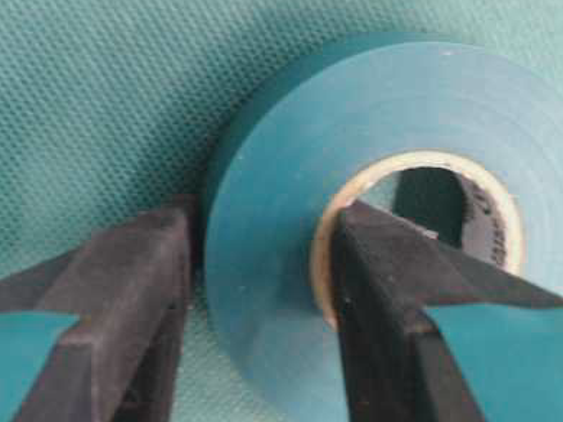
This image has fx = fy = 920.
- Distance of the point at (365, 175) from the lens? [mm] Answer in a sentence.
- Relative to the camera, the point at (365, 175) sits at a depth of 144 mm.
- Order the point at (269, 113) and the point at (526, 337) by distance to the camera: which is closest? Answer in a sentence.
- Measured from the camera, the closer of the point at (269, 113) and the point at (526, 337) is the point at (526, 337).
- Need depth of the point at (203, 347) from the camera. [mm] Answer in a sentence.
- The estimated depth of the point at (203, 347) from the camera is 170 mm.
